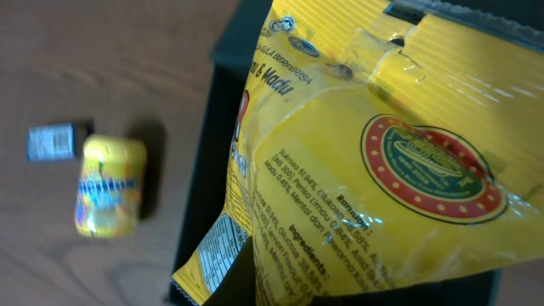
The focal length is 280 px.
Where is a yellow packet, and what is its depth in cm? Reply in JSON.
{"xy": [384, 199], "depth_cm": 7.1}
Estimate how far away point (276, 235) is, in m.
0.07
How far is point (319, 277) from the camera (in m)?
0.06
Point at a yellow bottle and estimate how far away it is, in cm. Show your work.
Position in the image: (114, 155)
Edges: (103, 237), (117, 139)
Size in the image = √((117 - 103)² + (237 - 139)²) = 99 px
Actual size ≈ 9.4 cm
Depth = focal length · actual size / size in the image = 280 · 9.4 / 99 = 26.6 cm
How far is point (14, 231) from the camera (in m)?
0.36
